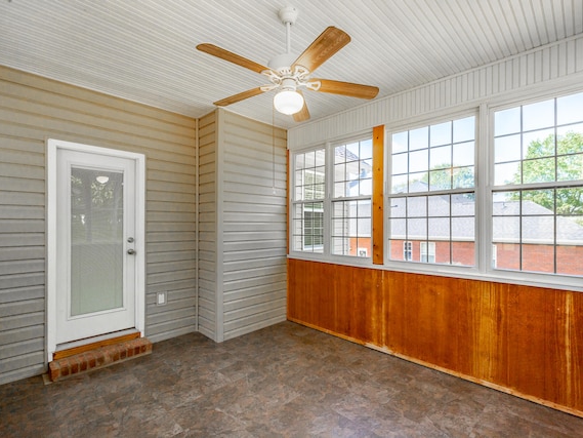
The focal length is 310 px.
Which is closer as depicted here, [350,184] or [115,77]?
[115,77]

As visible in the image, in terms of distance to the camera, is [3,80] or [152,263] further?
[152,263]

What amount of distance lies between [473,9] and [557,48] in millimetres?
904

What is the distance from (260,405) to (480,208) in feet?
8.32

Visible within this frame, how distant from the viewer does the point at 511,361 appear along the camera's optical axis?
2.51m

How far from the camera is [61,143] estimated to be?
3110 mm

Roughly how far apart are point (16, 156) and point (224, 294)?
7.91ft

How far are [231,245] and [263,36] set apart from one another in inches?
92.5

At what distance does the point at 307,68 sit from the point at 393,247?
7.12ft

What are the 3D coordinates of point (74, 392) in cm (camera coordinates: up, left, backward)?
(-145, 181, -265)

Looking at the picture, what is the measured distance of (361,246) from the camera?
370cm

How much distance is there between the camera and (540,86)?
2407mm

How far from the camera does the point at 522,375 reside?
8.04 ft

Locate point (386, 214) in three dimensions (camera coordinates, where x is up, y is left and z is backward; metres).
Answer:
(0.05, -1.08, -3.39)

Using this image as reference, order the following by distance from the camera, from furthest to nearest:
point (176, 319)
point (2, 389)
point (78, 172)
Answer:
point (176, 319)
point (78, 172)
point (2, 389)

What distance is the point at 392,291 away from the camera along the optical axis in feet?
10.8

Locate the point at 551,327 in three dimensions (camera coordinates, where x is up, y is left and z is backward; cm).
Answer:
(-86, -206, -233)

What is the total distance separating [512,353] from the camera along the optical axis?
251cm

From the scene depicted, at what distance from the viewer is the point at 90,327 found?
333 centimetres

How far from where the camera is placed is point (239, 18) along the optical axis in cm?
215

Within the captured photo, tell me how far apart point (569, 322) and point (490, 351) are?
65 cm

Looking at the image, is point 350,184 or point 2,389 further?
point 350,184

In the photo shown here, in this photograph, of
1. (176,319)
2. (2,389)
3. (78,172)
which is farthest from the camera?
(176,319)
